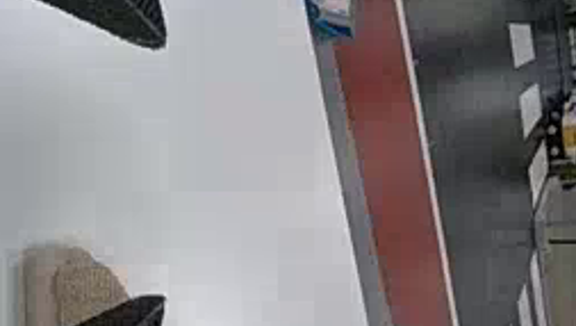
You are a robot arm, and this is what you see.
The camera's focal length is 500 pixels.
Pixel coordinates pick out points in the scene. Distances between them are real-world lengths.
Q1. For the log: distance between the point at column 549, row 39 and the point at column 92, row 176?
A1. The actual distance between the point at column 549, row 39 and the point at column 92, row 176 is close to 441.0 in.

Q2. If I'm looking through this camera, how far away is the point at column 276, row 99?
A2. Seen from the camera, the point at column 276, row 99 lies at a depth of 17.1 in.

Q3. The point at column 442, row 126 is it farther from camera than the point at column 549, row 39? Return a boolean.
A3. false

